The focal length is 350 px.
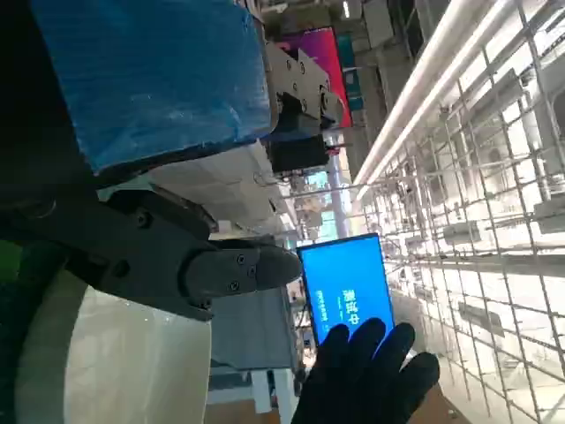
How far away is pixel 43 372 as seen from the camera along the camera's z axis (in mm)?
203

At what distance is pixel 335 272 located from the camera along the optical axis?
125.1cm

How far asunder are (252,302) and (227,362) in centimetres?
20.3

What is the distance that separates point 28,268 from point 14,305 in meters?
0.03

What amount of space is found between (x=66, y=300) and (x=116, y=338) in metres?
0.12

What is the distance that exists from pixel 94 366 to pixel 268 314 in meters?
0.70

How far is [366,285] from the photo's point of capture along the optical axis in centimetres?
124.9

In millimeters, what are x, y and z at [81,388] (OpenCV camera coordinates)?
(-156, 136, 268)

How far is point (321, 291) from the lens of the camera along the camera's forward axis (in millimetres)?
1244

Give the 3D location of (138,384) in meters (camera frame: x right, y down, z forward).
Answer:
(-0.148, 0.176, 0.354)

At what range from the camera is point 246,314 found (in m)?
0.97

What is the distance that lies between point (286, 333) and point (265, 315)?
7.5cm

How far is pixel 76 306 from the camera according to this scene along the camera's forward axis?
0.22 meters

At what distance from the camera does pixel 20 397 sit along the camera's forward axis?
20.2cm

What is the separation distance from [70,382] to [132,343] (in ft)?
0.32

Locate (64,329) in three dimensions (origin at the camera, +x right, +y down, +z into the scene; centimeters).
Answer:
(-13.5, 7.2, 21.4)

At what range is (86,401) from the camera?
0.893 ft

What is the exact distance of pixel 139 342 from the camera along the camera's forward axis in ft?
1.21
